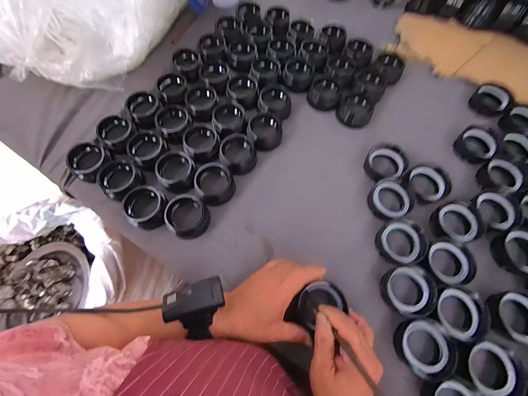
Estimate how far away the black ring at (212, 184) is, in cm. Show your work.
Endpoints: (214, 162), (214, 206)
Physical span ~ 7.3 cm
Span in the image = 206 - 162 = 44 px
Focal length ~ 250 px
Depth = focal length * physical span / span in the image = 250 * 7.3 / 44 = 41.5 cm
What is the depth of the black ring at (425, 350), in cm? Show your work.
Endpoints: (401, 322), (450, 375)
Physical span ~ 9.7 cm
Span in the image = sqrt((450 - 401)**2 + (375 - 322)**2) = 72 px
Depth = focal length * physical span / span in the image = 250 * 9.7 / 72 = 33.7 cm
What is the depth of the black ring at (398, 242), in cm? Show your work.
Endpoints: (375, 242), (427, 242)
Physical span ~ 8.1 cm
Span in the image = 427 - 375 = 52 px
Depth = focal length * physical span / span in the image = 250 * 8.1 / 52 = 38.9 cm
